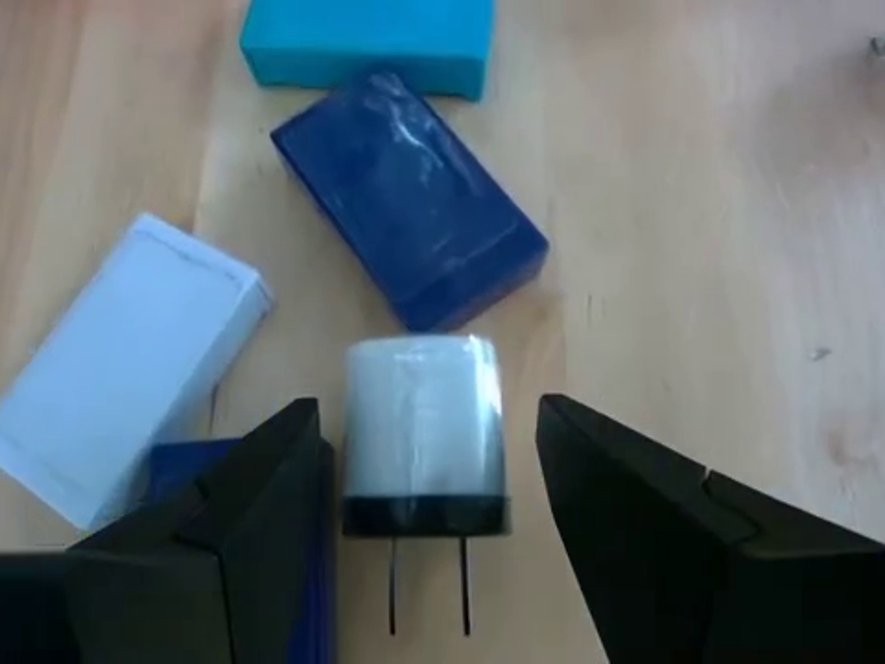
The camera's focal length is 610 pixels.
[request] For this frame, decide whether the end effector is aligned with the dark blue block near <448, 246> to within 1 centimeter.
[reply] No.
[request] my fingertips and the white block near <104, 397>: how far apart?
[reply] ~7.1 centimeters.
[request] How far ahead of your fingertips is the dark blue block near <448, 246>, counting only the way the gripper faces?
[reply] ~2.7 centimeters.
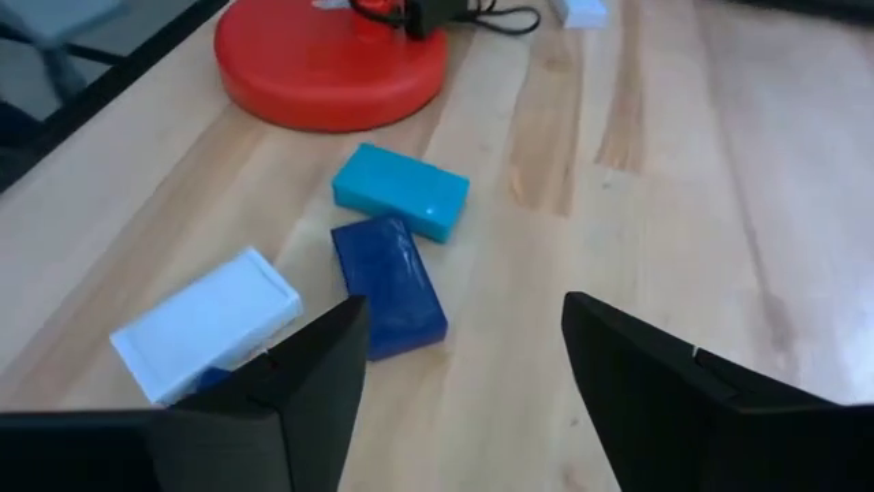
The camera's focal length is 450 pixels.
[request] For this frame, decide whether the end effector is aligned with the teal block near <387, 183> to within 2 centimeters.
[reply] No.
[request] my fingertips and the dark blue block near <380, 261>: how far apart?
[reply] ~9.1 centimeters.
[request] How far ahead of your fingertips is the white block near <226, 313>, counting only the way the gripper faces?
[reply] ~5.7 centimeters.
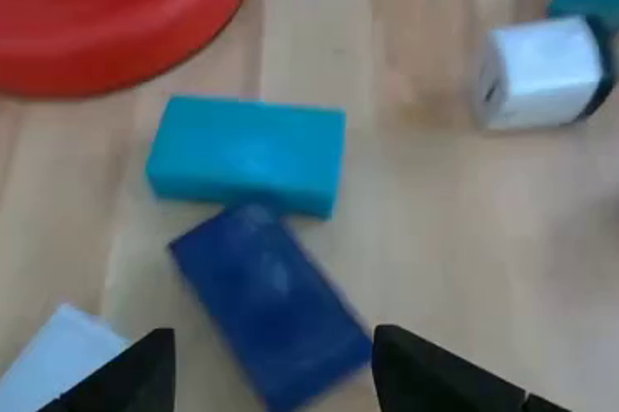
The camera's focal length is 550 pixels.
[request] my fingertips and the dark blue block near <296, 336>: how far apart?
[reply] ~3.9 centimeters.
